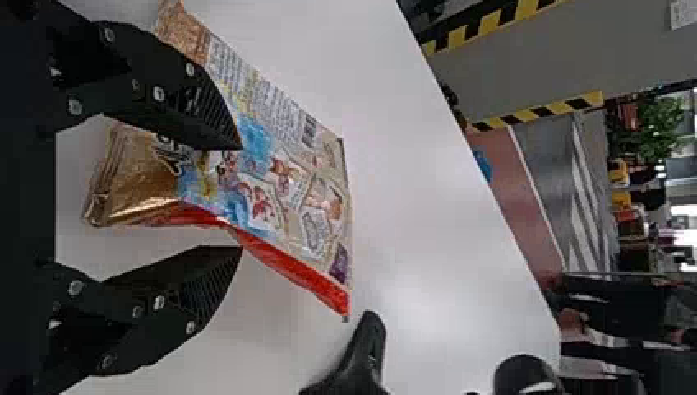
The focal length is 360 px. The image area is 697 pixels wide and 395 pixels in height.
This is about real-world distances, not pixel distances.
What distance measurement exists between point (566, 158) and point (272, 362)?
19.844 ft

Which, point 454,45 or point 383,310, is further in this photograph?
point 454,45

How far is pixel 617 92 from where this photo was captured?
6.268 ft

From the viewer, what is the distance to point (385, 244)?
42.8 centimetres

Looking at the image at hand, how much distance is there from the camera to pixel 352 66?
1.365 feet

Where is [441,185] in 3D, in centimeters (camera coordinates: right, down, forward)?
(13.6, -1.7, 55.8)

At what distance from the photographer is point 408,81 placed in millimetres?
514

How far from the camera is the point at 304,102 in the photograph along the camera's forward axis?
35.1 cm

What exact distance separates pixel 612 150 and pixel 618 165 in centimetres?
40.9

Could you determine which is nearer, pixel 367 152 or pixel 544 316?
pixel 367 152

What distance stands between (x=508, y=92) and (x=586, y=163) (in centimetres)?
589.1

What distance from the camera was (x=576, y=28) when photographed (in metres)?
1.793

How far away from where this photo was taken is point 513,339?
729 millimetres

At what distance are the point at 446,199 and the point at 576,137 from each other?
694.3 centimetres

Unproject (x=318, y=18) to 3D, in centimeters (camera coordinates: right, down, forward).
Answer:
(-3.9, -19.0, 38.1)

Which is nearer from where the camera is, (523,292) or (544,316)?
(523,292)

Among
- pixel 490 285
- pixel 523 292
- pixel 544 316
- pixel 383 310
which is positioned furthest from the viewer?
pixel 544 316

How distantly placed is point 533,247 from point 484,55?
2136mm

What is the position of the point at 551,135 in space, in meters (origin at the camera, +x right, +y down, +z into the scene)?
(2.602, -0.793, 4.682)

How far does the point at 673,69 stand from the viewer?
1.741m

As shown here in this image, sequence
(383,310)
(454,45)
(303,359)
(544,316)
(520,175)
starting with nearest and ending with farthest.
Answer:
(303,359), (383,310), (544,316), (454,45), (520,175)

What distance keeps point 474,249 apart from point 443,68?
1870 millimetres

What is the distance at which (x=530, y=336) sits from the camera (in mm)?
802
